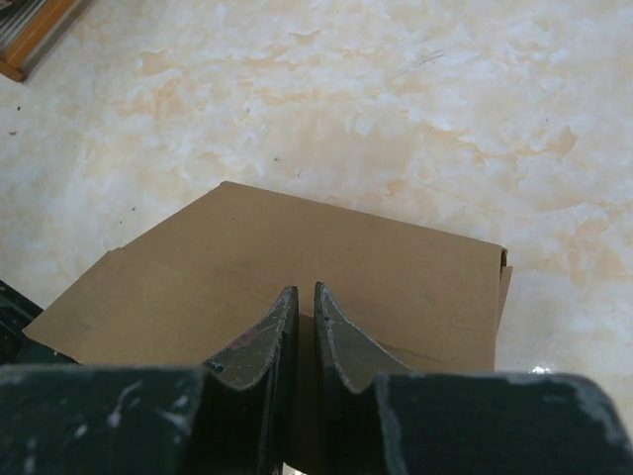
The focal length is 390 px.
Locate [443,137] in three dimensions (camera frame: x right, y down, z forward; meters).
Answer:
(0.091, -0.074, 0.275)

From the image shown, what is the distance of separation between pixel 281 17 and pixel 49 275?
1.000 feet

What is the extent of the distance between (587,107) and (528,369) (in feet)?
0.577

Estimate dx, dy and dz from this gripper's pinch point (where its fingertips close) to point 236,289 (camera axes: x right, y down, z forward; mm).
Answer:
(-31, 1, 18)

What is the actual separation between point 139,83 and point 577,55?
1.181 ft

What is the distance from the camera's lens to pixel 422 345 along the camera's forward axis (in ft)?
0.469

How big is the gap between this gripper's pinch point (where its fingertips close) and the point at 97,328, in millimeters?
89

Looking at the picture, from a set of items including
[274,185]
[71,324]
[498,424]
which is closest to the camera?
[498,424]

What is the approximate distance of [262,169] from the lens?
12.09 inches

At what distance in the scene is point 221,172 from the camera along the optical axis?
31.6 cm

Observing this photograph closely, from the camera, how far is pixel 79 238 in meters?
0.339

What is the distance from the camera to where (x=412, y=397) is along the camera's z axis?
0.033m

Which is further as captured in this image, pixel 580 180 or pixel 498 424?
pixel 580 180

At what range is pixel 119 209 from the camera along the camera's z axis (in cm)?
33.5

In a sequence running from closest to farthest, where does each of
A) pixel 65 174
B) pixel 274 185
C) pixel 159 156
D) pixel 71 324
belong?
1. pixel 71 324
2. pixel 274 185
3. pixel 159 156
4. pixel 65 174

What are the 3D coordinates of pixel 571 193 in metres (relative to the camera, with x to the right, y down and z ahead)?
(0.163, -0.030, 0.245)

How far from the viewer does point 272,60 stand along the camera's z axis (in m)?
0.329

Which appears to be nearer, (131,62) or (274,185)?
(274,185)

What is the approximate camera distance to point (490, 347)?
143 millimetres

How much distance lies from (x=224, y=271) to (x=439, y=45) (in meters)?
0.241

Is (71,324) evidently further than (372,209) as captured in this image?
No

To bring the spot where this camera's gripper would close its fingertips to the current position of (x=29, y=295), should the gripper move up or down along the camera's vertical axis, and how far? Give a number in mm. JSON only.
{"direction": "down", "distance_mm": 28}

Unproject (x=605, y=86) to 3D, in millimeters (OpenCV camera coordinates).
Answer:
(192, -102, 255)

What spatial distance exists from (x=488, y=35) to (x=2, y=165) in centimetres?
46.1

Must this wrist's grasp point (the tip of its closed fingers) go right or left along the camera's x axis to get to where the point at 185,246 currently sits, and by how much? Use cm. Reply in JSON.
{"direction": "left", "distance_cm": 6.2}

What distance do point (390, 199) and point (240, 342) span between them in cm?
20.5

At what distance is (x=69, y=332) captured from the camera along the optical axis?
0.521ft
